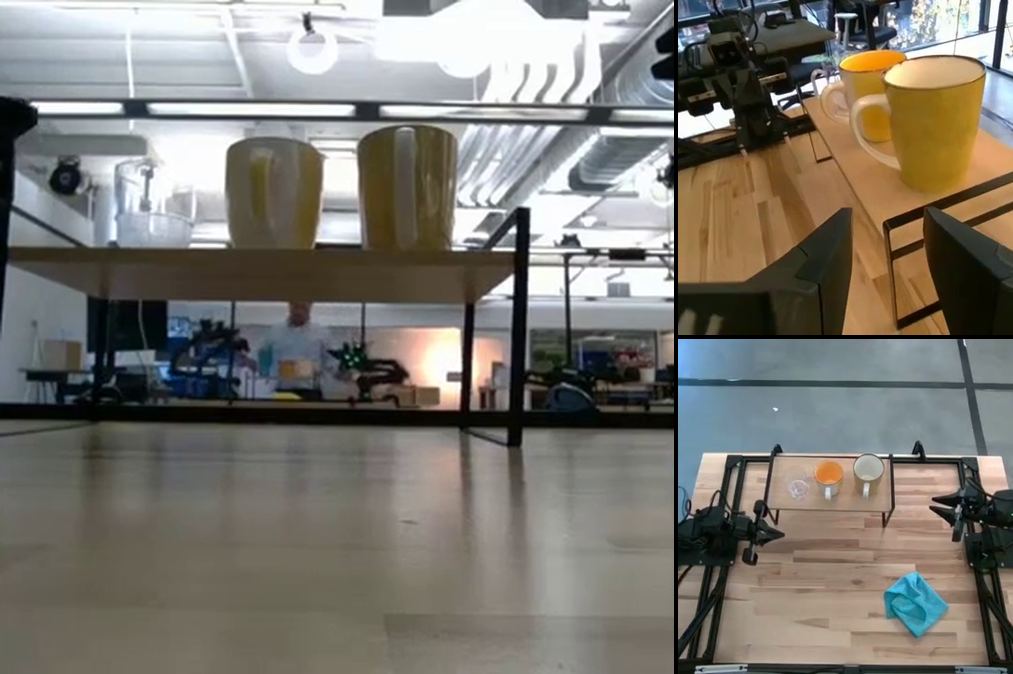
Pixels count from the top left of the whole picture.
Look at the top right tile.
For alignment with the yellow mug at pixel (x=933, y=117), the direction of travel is right.
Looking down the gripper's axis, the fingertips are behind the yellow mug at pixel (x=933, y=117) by 162 millimeters.
